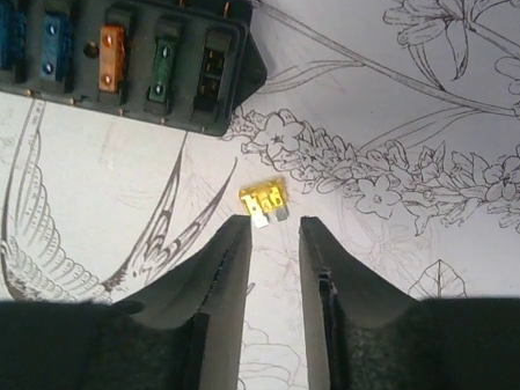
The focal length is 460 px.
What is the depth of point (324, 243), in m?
0.11
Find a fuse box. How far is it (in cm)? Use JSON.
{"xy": [42, 23], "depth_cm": 14.0}
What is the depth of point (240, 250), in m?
0.12
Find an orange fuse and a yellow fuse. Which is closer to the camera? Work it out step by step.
Orange fuse: pixel (111, 35), depth ≈ 13.3 cm
Yellow fuse: pixel (266, 198), depth ≈ 19.5 cm
Compare the depths: 13.3 < 19.5
Answer: orange fuse
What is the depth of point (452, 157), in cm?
19.4
